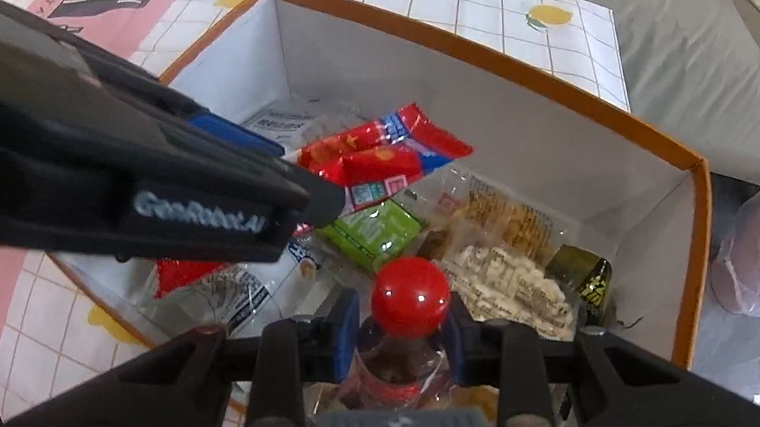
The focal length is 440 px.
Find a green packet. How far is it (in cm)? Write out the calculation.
Position in the image: (374, 236)
Endpoints: (348, 256), (393, 201)
Size in pixels = sqrt((393 - 348)**2 + (256 - 201)**2) = 71 px
Real size ~ 4.0 cm
Depth = focal length * real size / size in pixels = 440 * 4.0 / 71 = 24.8 cm
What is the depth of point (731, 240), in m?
0.639
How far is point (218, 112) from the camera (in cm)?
26.2
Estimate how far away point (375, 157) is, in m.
0.171
